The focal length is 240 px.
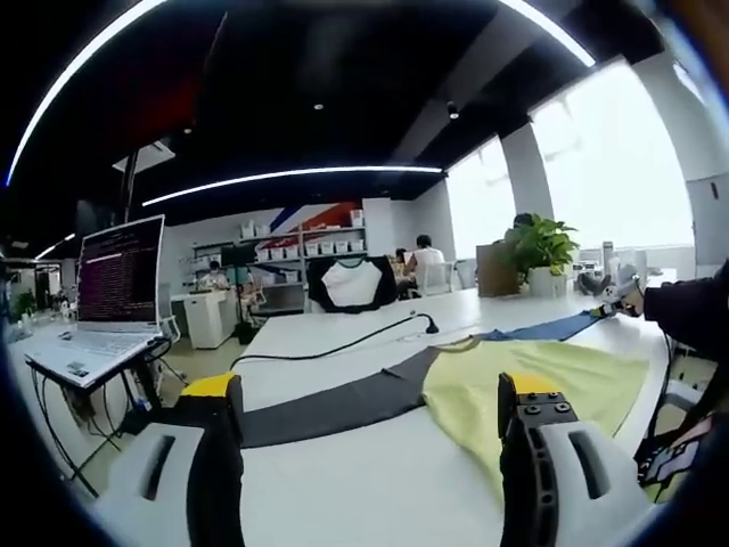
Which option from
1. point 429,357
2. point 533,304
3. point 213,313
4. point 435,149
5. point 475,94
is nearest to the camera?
point 429,357

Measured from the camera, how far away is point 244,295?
12.654 feet

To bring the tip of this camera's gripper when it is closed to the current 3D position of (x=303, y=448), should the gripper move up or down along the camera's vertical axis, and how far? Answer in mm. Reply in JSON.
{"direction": "down", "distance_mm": 164}

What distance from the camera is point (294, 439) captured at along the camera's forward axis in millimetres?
236

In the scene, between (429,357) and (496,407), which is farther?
(429,357)

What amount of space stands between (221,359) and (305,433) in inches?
112.25

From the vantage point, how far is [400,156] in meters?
3.85

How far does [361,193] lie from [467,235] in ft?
8.84

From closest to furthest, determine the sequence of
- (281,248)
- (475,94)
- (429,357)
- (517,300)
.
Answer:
(429,357), (517,300), (475,94), (281,248)

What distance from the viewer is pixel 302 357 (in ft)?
1.75

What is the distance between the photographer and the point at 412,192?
5.60 meters

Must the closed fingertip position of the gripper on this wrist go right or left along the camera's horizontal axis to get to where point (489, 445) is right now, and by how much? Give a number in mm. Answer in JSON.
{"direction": "right", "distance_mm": 132}

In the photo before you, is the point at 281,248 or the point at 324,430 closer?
the point at 324,430

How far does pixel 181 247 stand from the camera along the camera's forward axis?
4.60m

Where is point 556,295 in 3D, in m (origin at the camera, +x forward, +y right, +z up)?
(0.817, 0.802, -0.110)

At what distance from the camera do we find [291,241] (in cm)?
515.5

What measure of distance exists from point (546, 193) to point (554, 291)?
2095 mm

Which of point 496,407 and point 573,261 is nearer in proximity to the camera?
point 496,407

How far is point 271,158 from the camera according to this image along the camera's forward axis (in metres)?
3.38

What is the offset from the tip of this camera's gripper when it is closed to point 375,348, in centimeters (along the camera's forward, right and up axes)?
(45.7, 0.9, -14.4)

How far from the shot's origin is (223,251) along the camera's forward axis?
3.38 m

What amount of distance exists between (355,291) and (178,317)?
3.27m

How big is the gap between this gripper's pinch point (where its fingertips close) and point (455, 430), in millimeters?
209

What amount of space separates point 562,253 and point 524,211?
7.292 ft

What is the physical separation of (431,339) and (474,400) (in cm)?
32.3

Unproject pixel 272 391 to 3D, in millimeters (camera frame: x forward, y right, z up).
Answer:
(368, -182, -219)

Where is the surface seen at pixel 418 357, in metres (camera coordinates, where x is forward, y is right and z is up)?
(0.480, 0.097, -0.184)
